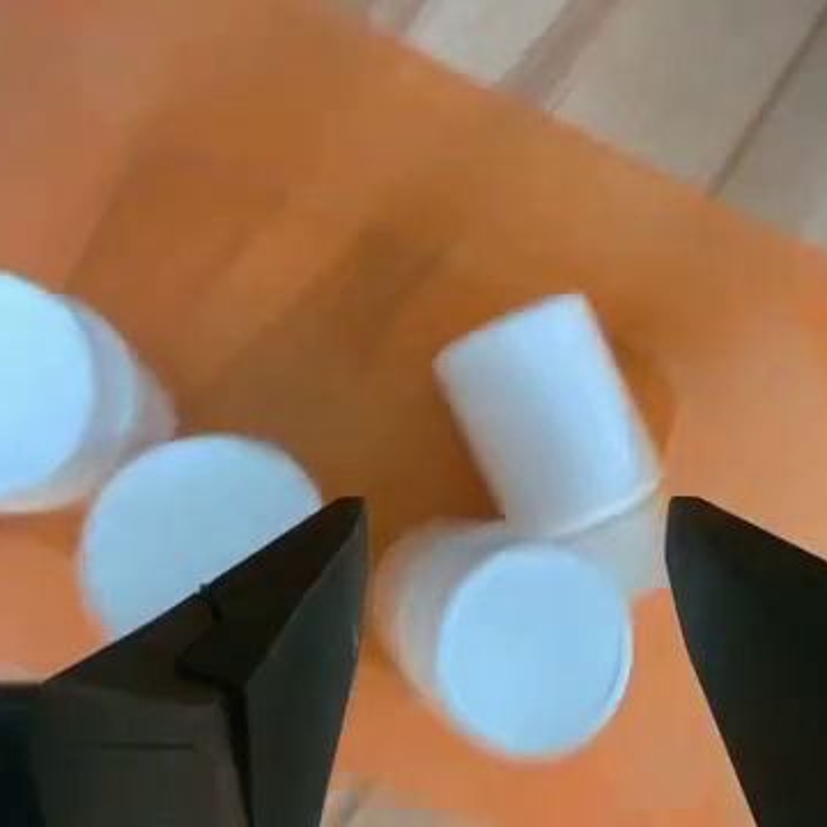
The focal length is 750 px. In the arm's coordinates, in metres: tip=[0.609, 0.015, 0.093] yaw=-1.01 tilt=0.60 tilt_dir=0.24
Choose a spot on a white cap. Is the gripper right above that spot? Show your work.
White cap: at (543, 405)
Spot straight below the gripper: (493, 541)
Error right in the picture ≈ 0.018 m
Error up in the picture ≈ 0.031 m
Picture right, in the arm's axes = (cos(yaw), sin(yaw)) = (cos(-1.01), sin(-1.01)) = (0.532, -0.847)
Picture up, in the arm's axes = (-sin(yaw), cos(yaw)) = (0.847, 0.532)
Move = error right × picture right + error up × picture up = 0.018 × (0.532, -0.847) + 0.031 × (0.847, 0.532) = (0.036, 0.001) m
Target = tip + move = (0.609, 0.015) + (0.036, 0.001) = (0.645, 0.016) m
Length of the move = √(0.036² + 0.001²) = 0.036 m
Lined up (within 0.02 m)? 0.036 ≥ 0.02, so no
